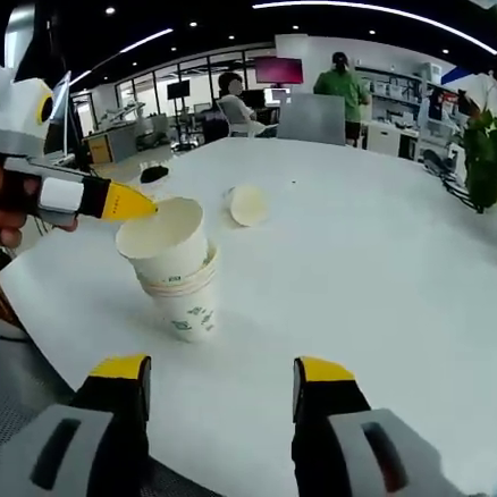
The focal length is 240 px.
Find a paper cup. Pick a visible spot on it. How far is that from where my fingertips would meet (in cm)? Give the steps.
Where the fingertips would meet: pixel (240, 339), depth ~ 12.8 cm
Paper cup: pixel (165, 244), depth ~ 16.3 cm
Forward = object depth - fingertip depth = 16.3 - 12.8 = 3.5 cm
Right of the fingertips ~ -5.0 cm
Down from the fingertips ~ -5.3 cm
Distance = sqrt(forward**2 + right**2 + down**2) = sqrt(3.5**2 + (-5.0)**2 + (-5.3)**2) = 8.1 cm
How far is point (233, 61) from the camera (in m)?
4.51
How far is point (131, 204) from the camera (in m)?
0.17
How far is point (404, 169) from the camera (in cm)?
65.4
